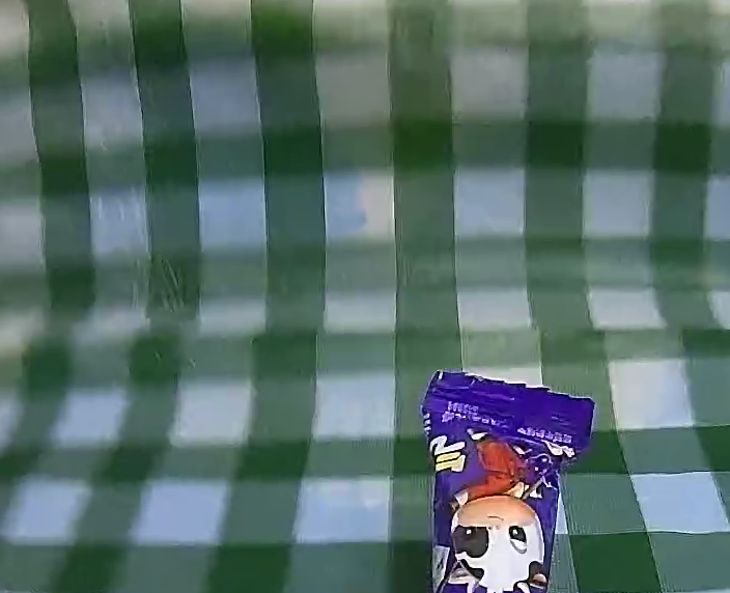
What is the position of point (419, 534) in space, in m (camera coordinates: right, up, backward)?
(0.017, -0.078, -0.246)

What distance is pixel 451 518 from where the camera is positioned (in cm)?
13.1

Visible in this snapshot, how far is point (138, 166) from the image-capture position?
379mm

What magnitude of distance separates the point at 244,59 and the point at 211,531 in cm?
22.1

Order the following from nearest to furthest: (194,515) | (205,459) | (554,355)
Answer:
(194,515)
(205,459)
(554,355)

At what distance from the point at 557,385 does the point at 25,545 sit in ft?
0.720

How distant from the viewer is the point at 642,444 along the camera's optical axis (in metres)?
0.278

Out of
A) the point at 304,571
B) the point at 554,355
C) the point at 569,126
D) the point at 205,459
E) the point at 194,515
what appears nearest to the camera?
the point at 304,571

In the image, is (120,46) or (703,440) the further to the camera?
(120,46)

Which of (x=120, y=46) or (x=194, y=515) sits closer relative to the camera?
(x=194, y=515)

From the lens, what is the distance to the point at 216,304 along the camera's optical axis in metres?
0.375

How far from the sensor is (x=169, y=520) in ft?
0.864

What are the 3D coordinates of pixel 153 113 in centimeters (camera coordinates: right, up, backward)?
(-10.6, 9.4, -37.3)

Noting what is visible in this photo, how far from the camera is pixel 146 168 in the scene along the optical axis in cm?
38.0

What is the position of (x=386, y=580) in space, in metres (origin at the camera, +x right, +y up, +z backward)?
(0.005, -0.087, -0.229)

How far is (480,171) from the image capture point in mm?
368

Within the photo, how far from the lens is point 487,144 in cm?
36.4

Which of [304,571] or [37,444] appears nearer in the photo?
[304,571]

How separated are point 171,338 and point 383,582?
0.179m

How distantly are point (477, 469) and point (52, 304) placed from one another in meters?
0.313

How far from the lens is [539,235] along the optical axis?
0.372 meters

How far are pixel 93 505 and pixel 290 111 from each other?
0.656ft
